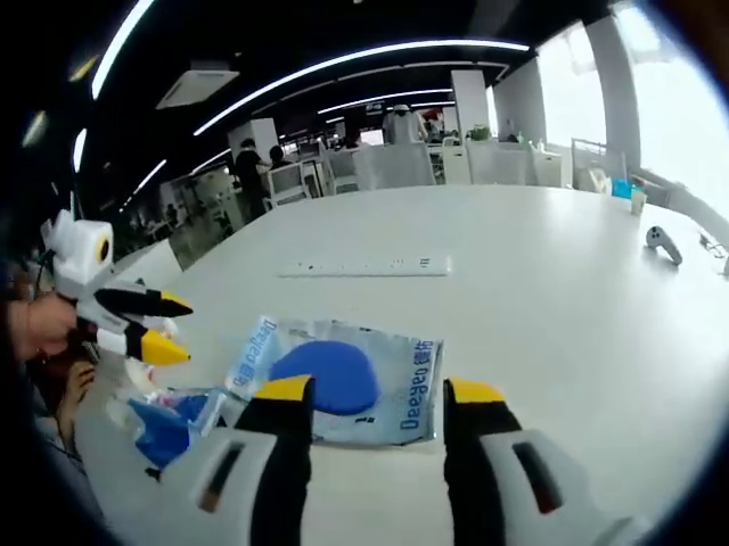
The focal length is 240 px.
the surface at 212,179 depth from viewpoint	453.1 centimeters
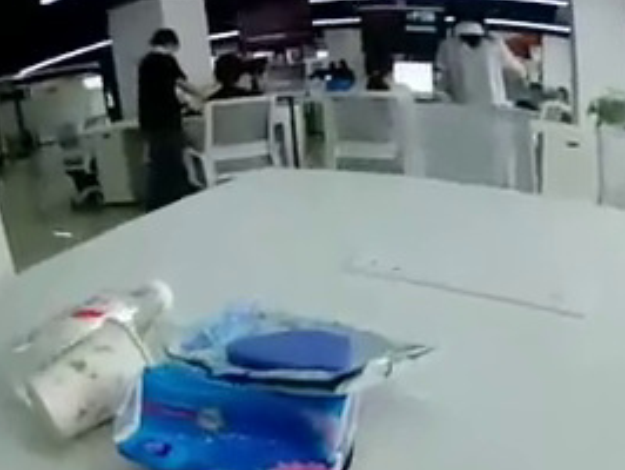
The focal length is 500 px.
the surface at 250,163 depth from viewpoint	300.4 centimeters
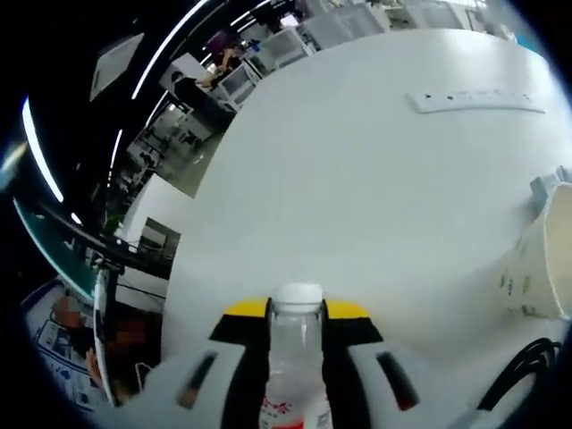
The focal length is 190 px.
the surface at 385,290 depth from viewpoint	12.2 centimeters
